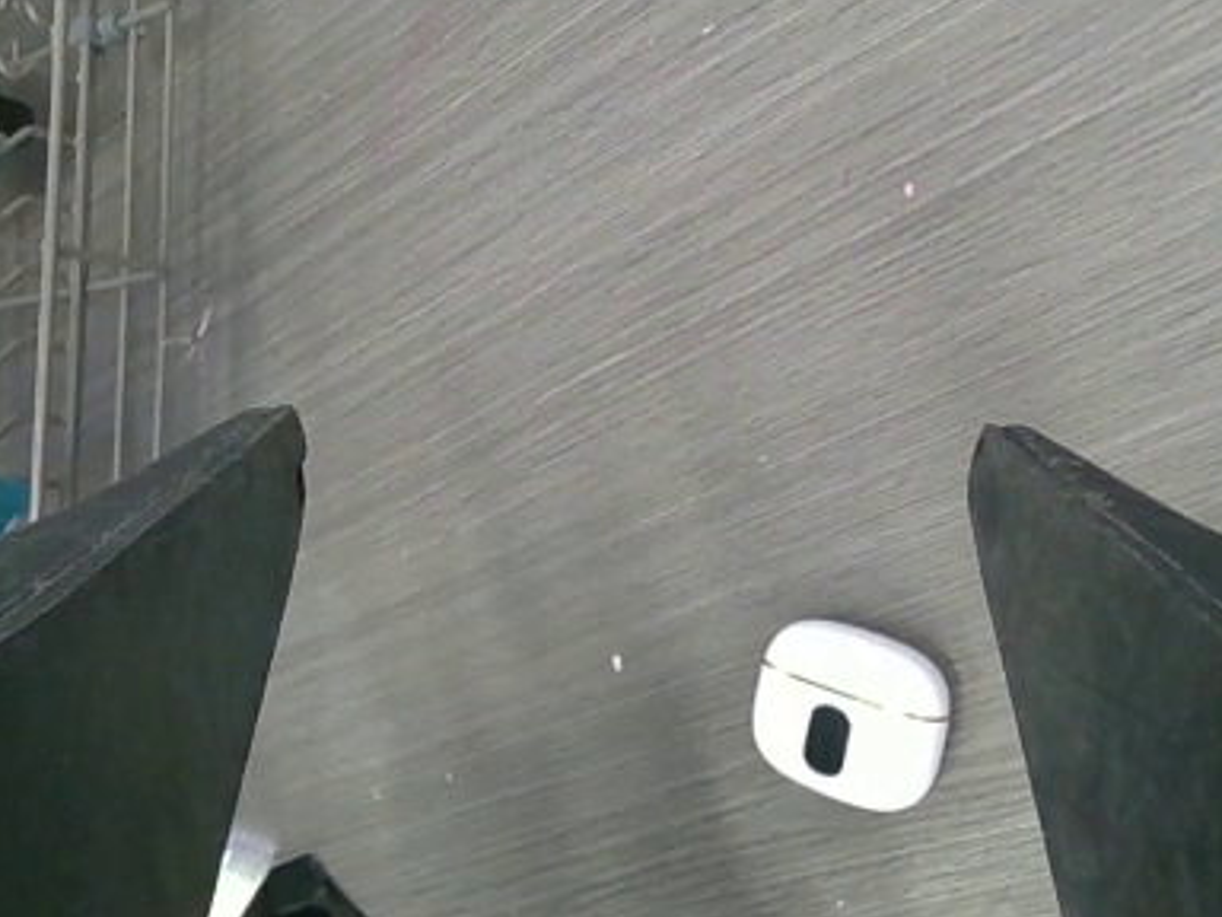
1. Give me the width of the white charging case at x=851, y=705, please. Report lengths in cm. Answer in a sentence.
The real-world width of the white charging case at x=851, y=705 is close to 5.2 cm.
